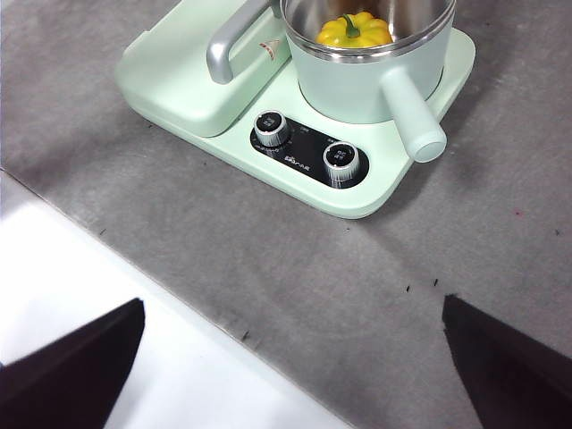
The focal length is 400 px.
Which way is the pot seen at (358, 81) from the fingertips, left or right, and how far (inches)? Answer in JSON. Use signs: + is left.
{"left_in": -2.3}
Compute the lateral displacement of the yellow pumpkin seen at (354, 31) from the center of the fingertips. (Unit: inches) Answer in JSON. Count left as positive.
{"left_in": -2.3}
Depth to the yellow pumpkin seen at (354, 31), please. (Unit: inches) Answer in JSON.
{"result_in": 15.5}
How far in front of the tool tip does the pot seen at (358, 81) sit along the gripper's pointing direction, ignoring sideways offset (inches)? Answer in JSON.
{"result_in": 10.6}
